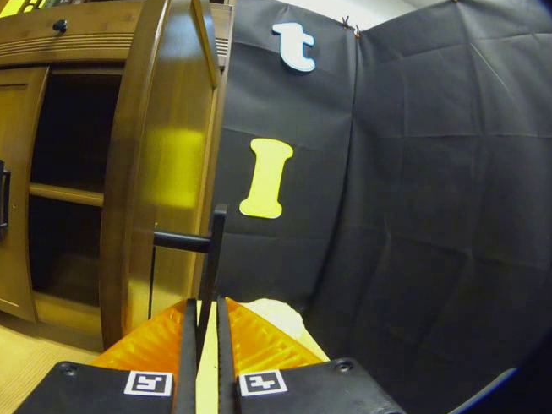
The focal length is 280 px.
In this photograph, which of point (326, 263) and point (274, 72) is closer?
point (274, 72)

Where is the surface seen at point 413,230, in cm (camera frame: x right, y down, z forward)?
(47.0, 9.8, 83.2)

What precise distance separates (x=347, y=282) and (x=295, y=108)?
0.814 meters

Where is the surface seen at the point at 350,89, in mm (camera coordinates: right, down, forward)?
(369, -577, 1095)

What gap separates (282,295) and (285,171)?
610 mm

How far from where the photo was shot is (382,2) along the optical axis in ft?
4.783

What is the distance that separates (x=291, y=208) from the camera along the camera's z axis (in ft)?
3.558

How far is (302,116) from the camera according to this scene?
1.032m

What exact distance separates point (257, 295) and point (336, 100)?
39.35 inches

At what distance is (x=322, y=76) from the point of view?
1.042m

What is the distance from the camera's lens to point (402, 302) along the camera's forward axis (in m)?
0.813

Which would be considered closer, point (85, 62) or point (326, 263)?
point (85, 62)

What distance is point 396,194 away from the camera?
0.907 m

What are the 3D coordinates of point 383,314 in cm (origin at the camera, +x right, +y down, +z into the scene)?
(41.5, 44.2, 87.1)

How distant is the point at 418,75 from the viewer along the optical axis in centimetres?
81.1

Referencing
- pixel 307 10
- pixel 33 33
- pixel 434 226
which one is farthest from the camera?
pixel 307 10

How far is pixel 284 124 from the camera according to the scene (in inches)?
39.89

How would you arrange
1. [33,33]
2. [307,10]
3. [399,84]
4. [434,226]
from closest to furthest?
[33,33] → [434,226] → [399,84] → [307,10]

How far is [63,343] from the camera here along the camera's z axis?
0.372m

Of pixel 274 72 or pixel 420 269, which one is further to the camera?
pixel 274 72

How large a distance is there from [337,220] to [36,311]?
42.80 inches

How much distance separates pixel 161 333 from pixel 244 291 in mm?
1067

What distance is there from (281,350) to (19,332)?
62.9 centimetres
